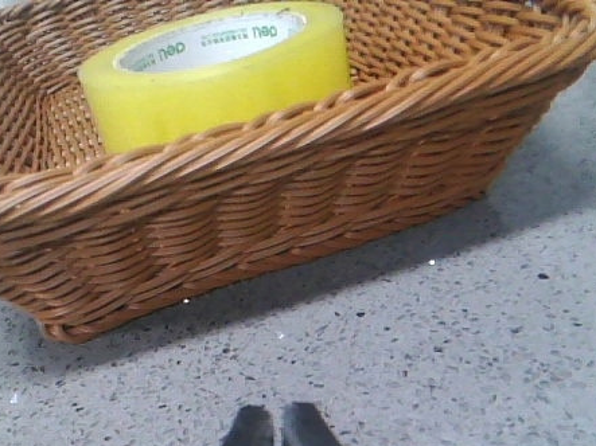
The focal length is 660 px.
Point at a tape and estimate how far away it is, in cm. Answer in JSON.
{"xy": [199, 73], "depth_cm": 24.2}
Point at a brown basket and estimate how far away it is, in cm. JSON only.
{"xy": [71, 238], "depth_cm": 18.8}
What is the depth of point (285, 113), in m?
0.183
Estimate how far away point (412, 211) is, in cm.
24.0
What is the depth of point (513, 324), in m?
0.195
